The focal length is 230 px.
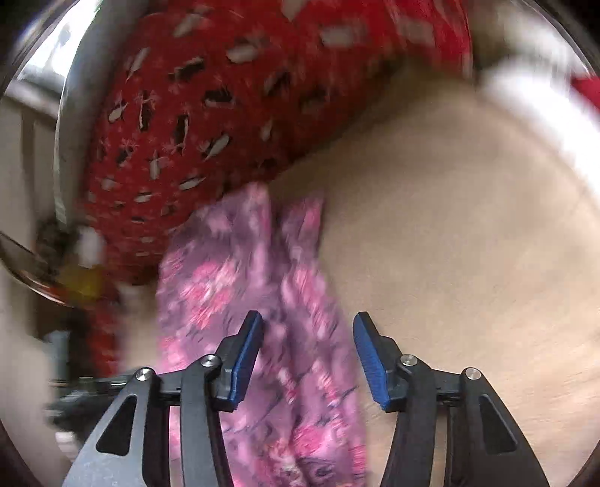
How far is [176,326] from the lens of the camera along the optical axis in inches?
6.27

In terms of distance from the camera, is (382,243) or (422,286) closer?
(422,286)

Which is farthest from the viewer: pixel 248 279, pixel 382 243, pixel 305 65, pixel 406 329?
pixel 305 65

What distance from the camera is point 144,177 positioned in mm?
284

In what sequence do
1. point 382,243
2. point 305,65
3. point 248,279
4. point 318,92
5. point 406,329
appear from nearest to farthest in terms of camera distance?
point 406,329 → point 382,243 → point 248,279 → point 305,65 → point 318,92

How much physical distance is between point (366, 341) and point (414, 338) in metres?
0.024

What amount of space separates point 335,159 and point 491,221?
5.72 inches

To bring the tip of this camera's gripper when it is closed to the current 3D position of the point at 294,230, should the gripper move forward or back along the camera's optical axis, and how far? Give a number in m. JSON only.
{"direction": "forward", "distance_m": 0.040}

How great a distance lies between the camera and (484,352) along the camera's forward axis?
0.067 m

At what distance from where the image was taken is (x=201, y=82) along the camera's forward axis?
0.181 meters

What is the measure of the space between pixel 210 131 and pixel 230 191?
105 millimetres

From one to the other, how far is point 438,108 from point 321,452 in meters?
0.234

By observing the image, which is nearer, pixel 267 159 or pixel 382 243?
pixel 382 243

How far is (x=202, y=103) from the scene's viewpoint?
0.671 feet

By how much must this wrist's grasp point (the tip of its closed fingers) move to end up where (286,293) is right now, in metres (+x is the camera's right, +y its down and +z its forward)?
(-0.012, -0.013, 0.012)

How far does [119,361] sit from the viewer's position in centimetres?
64.3

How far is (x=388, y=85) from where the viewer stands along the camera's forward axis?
0.175 meters

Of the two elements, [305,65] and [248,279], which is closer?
[248,279]

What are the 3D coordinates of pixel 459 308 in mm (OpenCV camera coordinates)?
(70, 23, 83)

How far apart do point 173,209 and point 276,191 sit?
231mm

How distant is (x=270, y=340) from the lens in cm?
12.3

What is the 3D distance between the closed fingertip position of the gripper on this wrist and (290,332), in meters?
0.012

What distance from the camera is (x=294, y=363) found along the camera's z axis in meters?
0.120

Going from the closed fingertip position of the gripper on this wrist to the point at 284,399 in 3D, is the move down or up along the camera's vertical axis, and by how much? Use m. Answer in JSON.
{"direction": "down", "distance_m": 0.043}

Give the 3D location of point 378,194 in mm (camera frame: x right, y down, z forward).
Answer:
(49, -40, 142)

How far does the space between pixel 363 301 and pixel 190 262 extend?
148mm

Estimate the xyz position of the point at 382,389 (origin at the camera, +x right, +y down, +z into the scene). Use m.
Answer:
(0.028, 0.047, 0.068)
